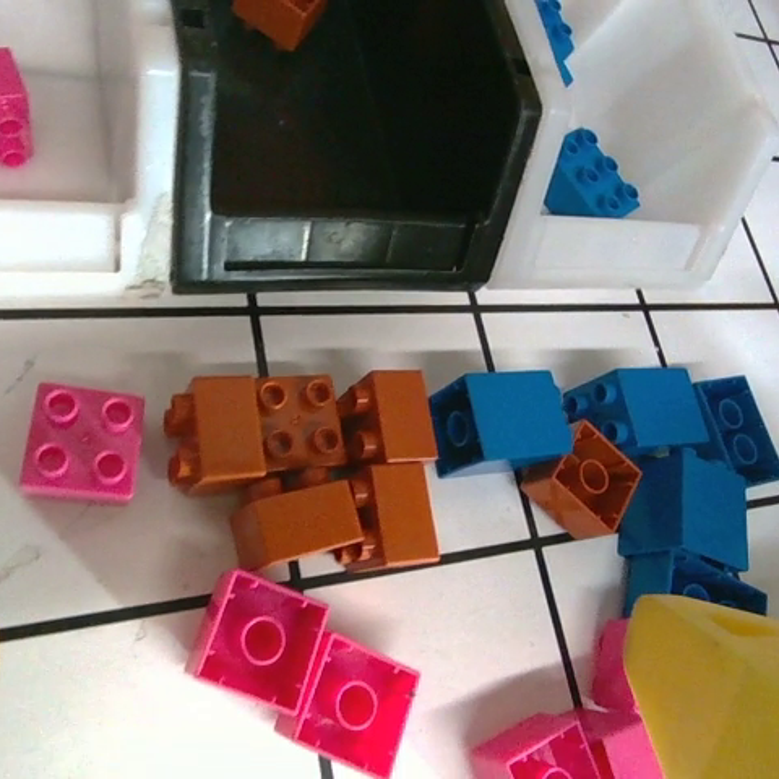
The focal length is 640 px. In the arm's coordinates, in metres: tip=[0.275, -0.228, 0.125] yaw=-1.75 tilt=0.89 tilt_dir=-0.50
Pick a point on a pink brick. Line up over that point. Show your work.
Pink brick: pixel (357, 698)
Going straight down, the gripper lands at: (169, 633)
Error right in the picture ≈ 0.054 m
Error up in the picture ≈ -0.019 m
Picture right, in the arm's axes = (cos(yaw), sin(yaw)) = (cos(-1.75), sin(-1.75)) = (-0.178, -0.984)
Picture up, in the arm's axes = (-sin(yaw), cos(yaw)) = (0.984, -0.178)
Move = error right * picture right + error up * picture up = 0.054 * (-0.178, -0.984) + (-0.019) * (0.984, -0.178) = (-0.028, -0.050) m
Goal = tip + move = (0.275, -0.228) + (-0.028, -0.050) = (0.247, -0.278) m
Distance to move = sqrt((-0.028)^2 + (-0.050)^2) = 0.057 m
Already lined up (within 0.02 m)? 0.057 >= 0.02, so no
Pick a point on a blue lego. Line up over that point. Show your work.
Blue lego: pixel (499, 421)
Going straight down, the gripper lands at: (169, 633)
Error right in the picture ≈ 0.103 m
Error up in the picture ≈ 0.070 m
Picture right, in the arm's axes = (cos(yaw), sin(yaw)) = (cos(-1.75), sin(-1.75)) = (-0.178, -0.984)
Picture up, in the arm's axes = (-sin(yaw), cos(yaw)) = (0.984, -0.178)
Move = error right * picture right + error up * picture up = 0.103 * (-0.178, -0.984) + 0.070 * (0.984, -0.178) = (0.051, -0.114) m
Goal = tip + move = (0.275, -0.228) + (0.051, -0.114) = (0.326, -0.342) m
Distance to move = sqrt(0.051^2 + (-0.114)^2) = 0.125 m
Already lined up (within 0.02 m)? 0.125 >= 0.02, so no
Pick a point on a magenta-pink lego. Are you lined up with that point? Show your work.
Magenta-pink lego: pixel (86, 430)
Going straight down, the gripper lands at: (169, 633)
Error right in the picture ≈ -0.031 m
Error up in the picture ≈ 0.055 m
Picture right, in the arm's axes = (cos(yaw), sin(yaw)) = (cos(-1.75), sin(-1.75)) = (-0.178, -0.984)
Picture up, in the arm's axes = (-sin(yaw), cos(yaw)) = (0.984, -0.178)
Move = error right * picture right + error up * picture up = -0.031 * (-0.178, -0.984) + 0.055 * (0.984, -0.178) = (0.060, 0.021) m
Goal = tip + move = (0.275, -0.228) + (0.060, 0.021) = (0.335, -0.207) m
Distance to move = sqrt(0.060^2 + 0.021^2) = 0.064 m
Lined up (within 0.02 m)? 0.064 >= 0.02, so no
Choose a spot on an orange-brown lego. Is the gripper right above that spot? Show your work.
Orange-brown lego: pixel (585, 487)
Going straight down, the gripper lands at: (169, 633)
Error right in the picture ≈ 0.146 m
Error up in the picture ≈ 0.051 m
Picture right, in the arm's axes = (cos(yaw), sin(yaw)) = (cos(-1.75), sin(-1.75)) = (-0.178, -0.984)
Picture up, in the arm's axes = (-sin(yaw), cos(yaw)) = (0.984, -0.178)
Move = error right * picture right + error up * picture up = 0.146 * (-0.178, -0.984) + 0.051 * (0.984, -0.178) = (0.024, -0.153) m
Goal = tip + move = (0.275, -0.228) + (0.024, -0.153) = (0.299, -0.381) m
Distance to move = sqrt(0.024^2 + (-0.153)^2) = 0.155 m
Lined up (within 0.02 m)? 0.155 >= 0.02, so no
